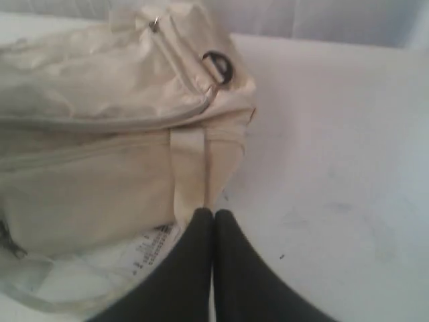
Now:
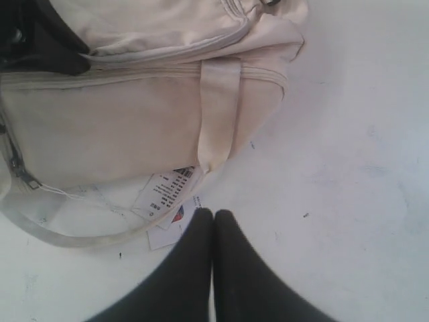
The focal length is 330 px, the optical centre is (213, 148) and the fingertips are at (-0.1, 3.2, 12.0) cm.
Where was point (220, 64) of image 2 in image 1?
[186, 131]
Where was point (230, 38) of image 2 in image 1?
[193, 111]
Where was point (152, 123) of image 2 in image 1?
[129, 186]
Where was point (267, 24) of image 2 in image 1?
[223, 98]
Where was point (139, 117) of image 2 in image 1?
[116, 181]
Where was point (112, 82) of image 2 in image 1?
[90, 151]
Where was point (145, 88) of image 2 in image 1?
[121, 156]
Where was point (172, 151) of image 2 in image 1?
[150, 210]
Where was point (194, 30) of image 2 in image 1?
[162, 106]
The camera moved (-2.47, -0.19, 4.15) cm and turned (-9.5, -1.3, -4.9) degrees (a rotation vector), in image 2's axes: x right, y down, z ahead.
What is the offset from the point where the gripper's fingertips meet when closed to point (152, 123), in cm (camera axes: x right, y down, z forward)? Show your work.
Same point in image 1: (129, 186)
Lens distortion: small
Without the rotation = (129, 186) rotated by (9.5, 1.3, 4.9) degrees = (137, 124)
Disparity in x = 137 - 152 = -15 px
Pixels from centre = 137 - 213 = -76 px
Depth = (focal length · move right - pixels from centre · move ahead) / disparity = (330 · (-2.47) - (-76) · 4.15) / (-15) = (-815.1 - (-315.4)) / (-15) = -499.7 / (-15) = 33.3 cm
Right of the camera = (x - centre x) · depth / focal length = (152 - 213) · 33.3 / 330 = -6.2 cm
Down from the camera = (y - centre y) · depth / focal length = (123 - 148) · 33.3 / 330 = -2.5 cm
Offset = (right, down, depth) - fingertips = (-6.2, -2.5, 33.3) - (-0.1, 3.2, 12.0) = (-6.1, -5.7, 21.3) cm
If I closed now, would that point be between the fingertips? no
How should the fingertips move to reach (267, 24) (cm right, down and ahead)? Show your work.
Same point in image 1: (223, 98)
Lens distortion: small
Without the rotation = (223, 98) rotated by (9.5, 1.3, 4.9) degrees = (238, 41)
Disparity in x = 238 - 267 = -29 px
Pixels from centre = 238 - 213 = 25 px
Depth = (focal length · move right - pixels from centre · move ahead) / disparity = (330 · (-2.47) - 25 · 4.15) / (-29) = (-815.1 - 103.75) / (-29) = -918.85 / (-29) = 31.7 cm
Right of the camera = (x - centre x) · depth / focal length = (267 - 213) · 31.7 / 330 = 5.2 cm
Down from the camera = (y - centre y) · depth / focal length = (24 - 148) · 31.7 / 330 = -11.9 cm
Offset = (right, down, depth) - fingertips = (5.2, -11.9, 31.7) - (-0.1, 3.2, 12.0) = (5.3, -15.1, 19.7) cm
If I closed now, would that point be between the fingertips? no
